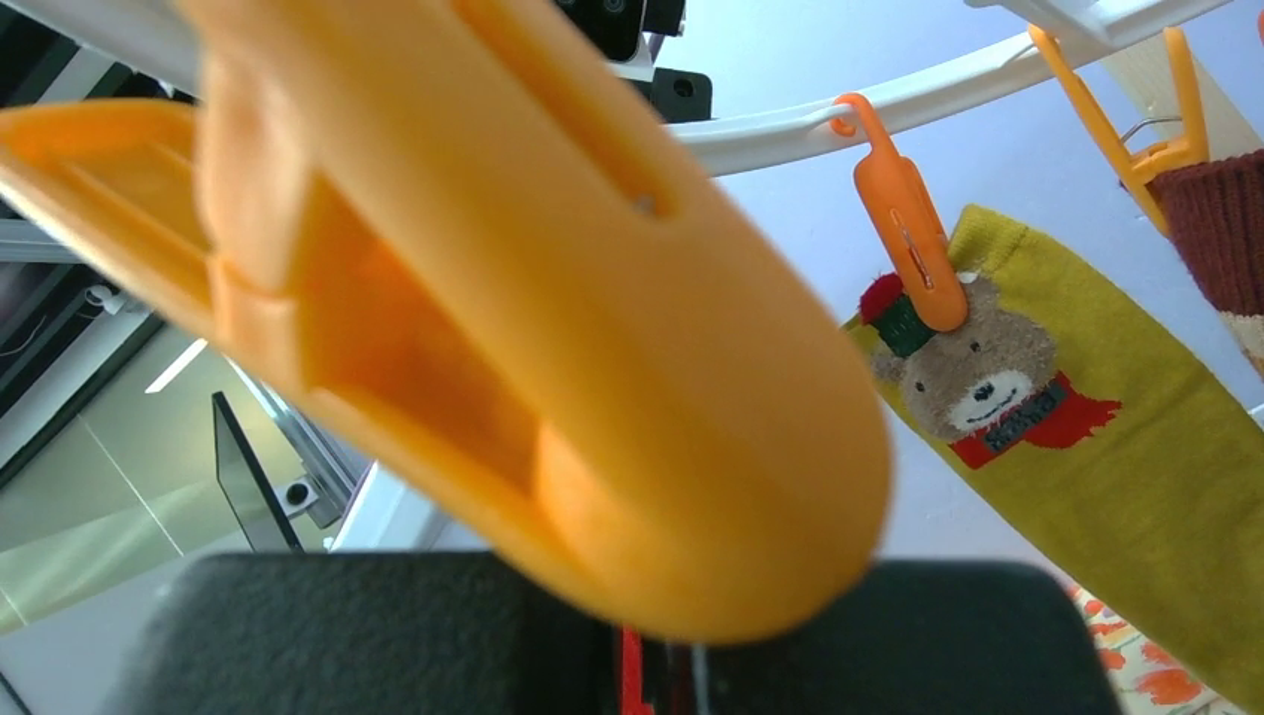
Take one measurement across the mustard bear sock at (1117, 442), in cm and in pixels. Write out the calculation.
True size ~ 7.2 cm
Edge pixels: (1029, 541), (1195, 355)
Size in pixels = sqrt((1195 - 1029)**2 + (541 - 355)**2) = 249 px
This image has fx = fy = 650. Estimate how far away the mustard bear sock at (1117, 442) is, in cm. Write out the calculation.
Depth = focal length * true size / size in pixels = 650 * 7.2 / 249 = 18.8 cm
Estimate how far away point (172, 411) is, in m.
2.74
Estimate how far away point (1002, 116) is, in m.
0.60
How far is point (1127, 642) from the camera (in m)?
0.50
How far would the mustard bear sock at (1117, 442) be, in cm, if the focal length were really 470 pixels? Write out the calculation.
Depth = focal length * true size / size in pixels = 470 * 7.2 / 249 = 13.6 cm
